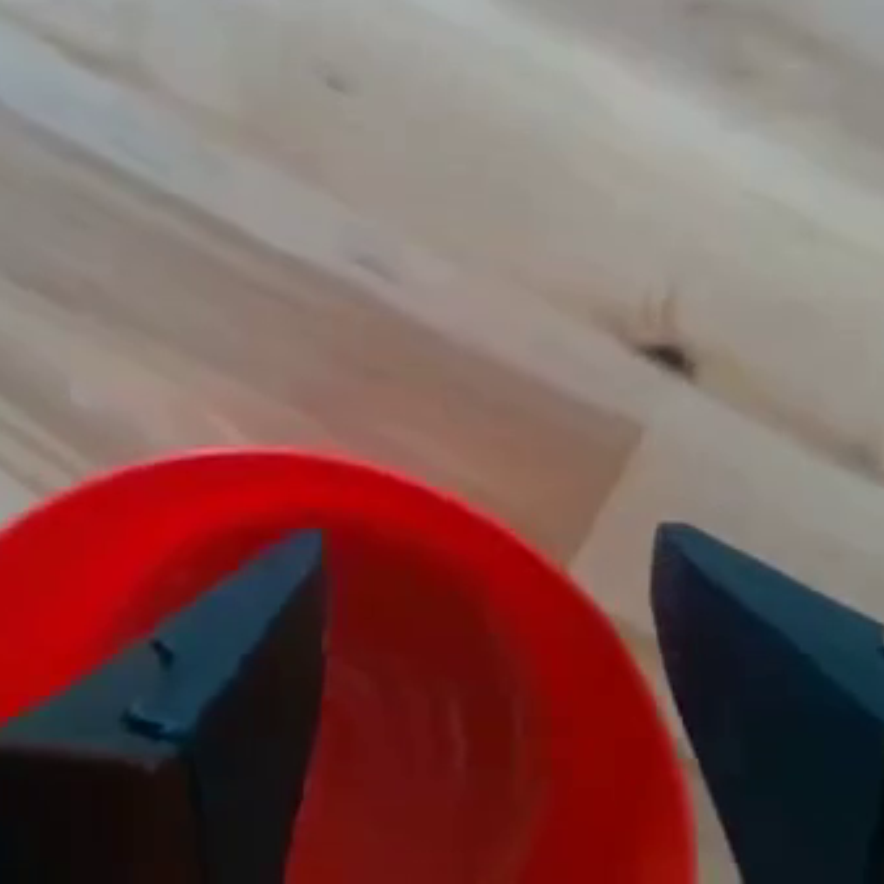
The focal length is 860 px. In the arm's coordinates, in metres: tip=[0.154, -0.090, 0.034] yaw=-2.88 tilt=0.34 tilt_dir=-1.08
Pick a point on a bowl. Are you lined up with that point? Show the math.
Bowl: at (432, 702)
Where the gripper would land: (500, 509)
Gap right in the picture ≈ -0.012 m
Gap up in the picture ≈ -0.035 m
Picture right, in the arm's axes = (cos(yaw), sin(yaw)) = (cos(-2.88), sin(-2.88)) = (-0.966, -0.259)
Picture up, in the arm's axes = (-sin(yaw), cos(yaw)) = (0.259, -0.966)
Move = gap right × picture right + gap up × picture up = -0.012 × (-0.966, -0.259) + (-0.035) × (0.259, -0.966) = (0.003, 0.037) m
Target = tip + move = (0.154, -0.090) + (0.003, 0.037) = (0.157, -0.053) m
Length of the move = √(0.003² + 0.037²) = 0.037 m
Lined up (within 0.02 m)? 0.037 ≥ 0.02, so no
